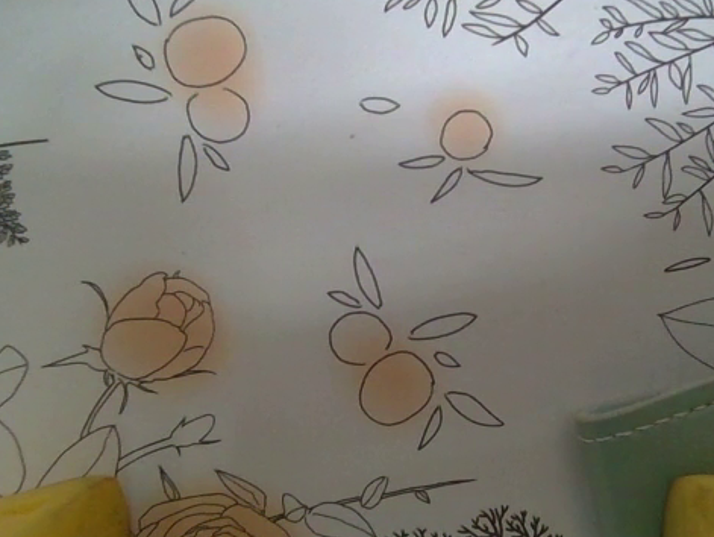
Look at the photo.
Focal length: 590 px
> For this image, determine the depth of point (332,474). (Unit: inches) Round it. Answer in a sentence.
The camera is 4 in from point (332,474).
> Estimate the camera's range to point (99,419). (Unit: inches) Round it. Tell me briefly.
4 in, roughly.
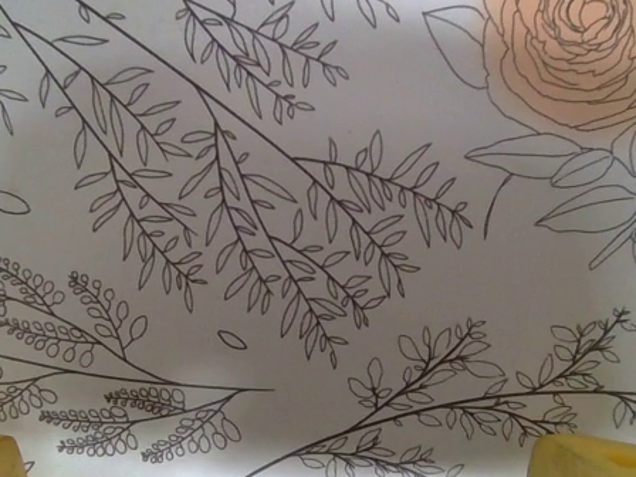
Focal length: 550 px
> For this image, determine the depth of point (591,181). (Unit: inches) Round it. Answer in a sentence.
The camera is 4 in from point (591,181).
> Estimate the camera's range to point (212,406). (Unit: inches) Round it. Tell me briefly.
4 in, roughly.
